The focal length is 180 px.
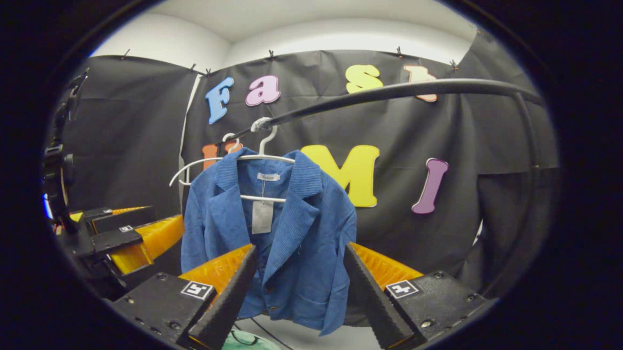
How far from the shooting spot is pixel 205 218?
35.2cm

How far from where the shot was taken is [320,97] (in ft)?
2.72

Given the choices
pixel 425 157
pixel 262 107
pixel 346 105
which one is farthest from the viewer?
pixel 262 107

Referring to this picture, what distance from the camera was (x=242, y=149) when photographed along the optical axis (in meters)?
0.36

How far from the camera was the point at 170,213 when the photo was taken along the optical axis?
82.0cm

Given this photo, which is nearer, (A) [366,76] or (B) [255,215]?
(B) [255,215]

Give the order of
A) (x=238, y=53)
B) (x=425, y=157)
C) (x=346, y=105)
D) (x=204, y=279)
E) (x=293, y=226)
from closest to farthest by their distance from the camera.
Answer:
(x=204, y=279), (x=346, y=105), (x=293, y=226), (x=425, y=157), (x=238, y=53)

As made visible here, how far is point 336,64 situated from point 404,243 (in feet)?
3.79

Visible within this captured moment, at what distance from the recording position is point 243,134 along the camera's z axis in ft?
1.48

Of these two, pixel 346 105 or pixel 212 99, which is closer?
pixel 346 105

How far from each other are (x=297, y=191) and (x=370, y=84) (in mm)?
825

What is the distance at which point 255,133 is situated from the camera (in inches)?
33.98

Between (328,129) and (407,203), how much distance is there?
21.18 inches

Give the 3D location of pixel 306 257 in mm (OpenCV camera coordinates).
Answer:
(-8, 201, 335)

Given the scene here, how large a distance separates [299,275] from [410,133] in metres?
0.79

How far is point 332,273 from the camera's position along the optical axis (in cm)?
32.5

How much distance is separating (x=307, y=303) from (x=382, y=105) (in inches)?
37.41

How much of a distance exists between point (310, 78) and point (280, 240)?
94.2 centimetres

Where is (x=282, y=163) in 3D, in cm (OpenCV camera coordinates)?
(-6.4, -3.0, 37.4)

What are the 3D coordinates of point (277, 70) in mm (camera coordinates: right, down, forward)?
(-198, -745, 878)

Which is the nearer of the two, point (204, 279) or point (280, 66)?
point (204, 279)

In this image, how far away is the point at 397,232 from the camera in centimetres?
69.9

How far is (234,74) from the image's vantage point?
3.030ft
